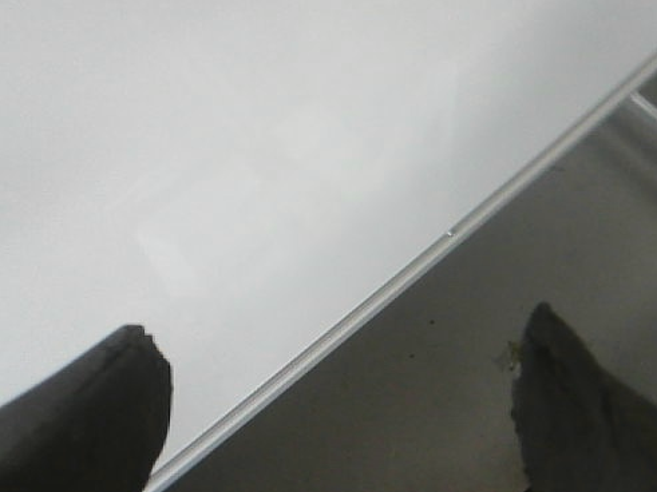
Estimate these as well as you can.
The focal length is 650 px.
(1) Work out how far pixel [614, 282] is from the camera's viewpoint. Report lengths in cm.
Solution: 116.9
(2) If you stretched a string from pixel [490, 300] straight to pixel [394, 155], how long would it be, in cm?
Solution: 80.6
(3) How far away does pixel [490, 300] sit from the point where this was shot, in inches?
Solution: 46.2
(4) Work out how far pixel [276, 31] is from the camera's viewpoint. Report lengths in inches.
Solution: 13.4
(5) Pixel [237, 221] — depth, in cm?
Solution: 38.1
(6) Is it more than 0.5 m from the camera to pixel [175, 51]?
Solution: nope
